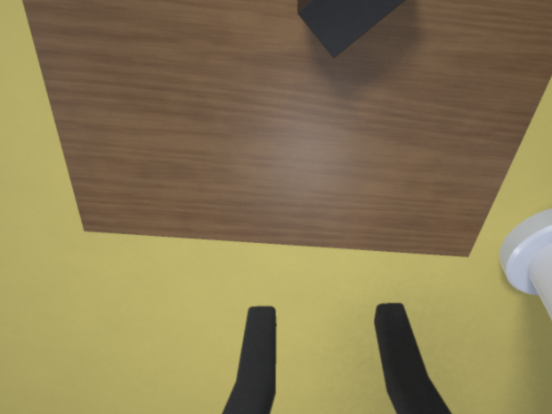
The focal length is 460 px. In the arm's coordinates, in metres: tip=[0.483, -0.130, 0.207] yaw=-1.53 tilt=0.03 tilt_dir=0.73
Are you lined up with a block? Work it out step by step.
Block: pixel (348, 9)
Spot straight below the gripper: (309, 62)
Error right in the picture ≈ 0.019 m
Error up in the picture ≈ 0.043 m
Picture right, in the arm's axes = (cos(yaw), sin(yaw)) = (cos(-1.53), sin(-1.53)) = (0.041, -0.999)
Picture up, in the arm's axes = (-sin(yaw), cos(yaw)) = (0.999, 0.041)
Move = error right · picture right + error up · picture up = 0.019 · (0.041, -0.999) + 0.043 · (0.999, 0.041) = (0.044, -0.017) m
Goal = tip + move = (0.483, -0.130) + (0.044, -0.017) = (0.527, -0.147) m
Length of the move = √(0.044² + (-0.017)²) = 0.047 m
Lined up (within 0.02 m)? 0.047 ≥ 0.02, so no
